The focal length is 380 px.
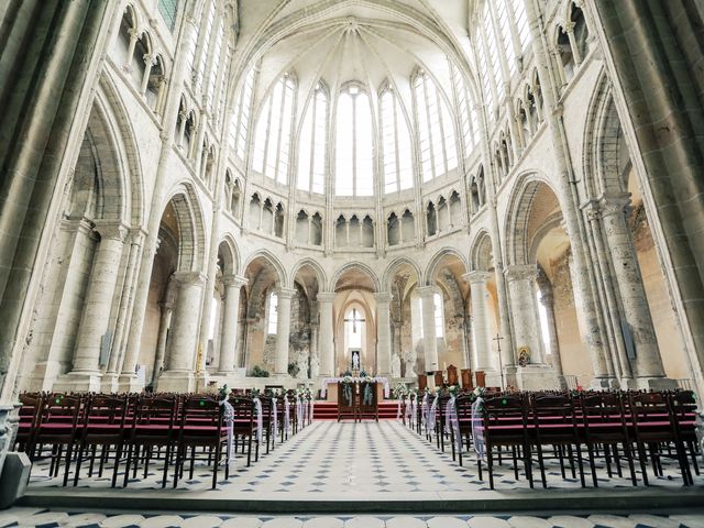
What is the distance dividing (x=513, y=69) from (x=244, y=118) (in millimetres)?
14787

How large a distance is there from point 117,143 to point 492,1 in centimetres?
1780

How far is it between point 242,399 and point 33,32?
5975 mm

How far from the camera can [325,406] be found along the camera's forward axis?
53.8ft

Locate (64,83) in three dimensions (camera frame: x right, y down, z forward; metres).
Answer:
(-4.00, -2.52, 5.27)

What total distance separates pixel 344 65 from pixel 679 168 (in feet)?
85.8

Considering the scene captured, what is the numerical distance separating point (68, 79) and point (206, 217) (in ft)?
40.5

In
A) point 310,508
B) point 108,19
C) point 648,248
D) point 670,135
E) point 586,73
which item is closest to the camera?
point 310,508

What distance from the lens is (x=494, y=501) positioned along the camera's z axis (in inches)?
159

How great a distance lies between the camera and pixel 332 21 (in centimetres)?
2412

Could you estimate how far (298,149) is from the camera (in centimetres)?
2553

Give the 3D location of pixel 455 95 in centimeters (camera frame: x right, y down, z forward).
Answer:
(642, -1042, 2338)

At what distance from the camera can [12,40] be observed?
4.92 m

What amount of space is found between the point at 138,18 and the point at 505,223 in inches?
614

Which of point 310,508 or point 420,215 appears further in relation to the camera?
point 420,215

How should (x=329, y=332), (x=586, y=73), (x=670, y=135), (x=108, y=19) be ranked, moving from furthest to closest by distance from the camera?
(x=329, y=332)
(x=586, y=73)
(x=108, y=19)
(x=670, y=135)

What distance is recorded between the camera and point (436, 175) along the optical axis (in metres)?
24.2

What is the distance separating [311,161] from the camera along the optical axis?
25984 mm

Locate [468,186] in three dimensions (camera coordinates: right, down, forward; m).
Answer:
(6.55, -4.38, 21.38)

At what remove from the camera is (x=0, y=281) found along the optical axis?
446 centimetres

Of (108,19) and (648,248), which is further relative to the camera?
(648,248)

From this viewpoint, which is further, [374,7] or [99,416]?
[374,7]

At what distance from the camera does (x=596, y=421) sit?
215 inches
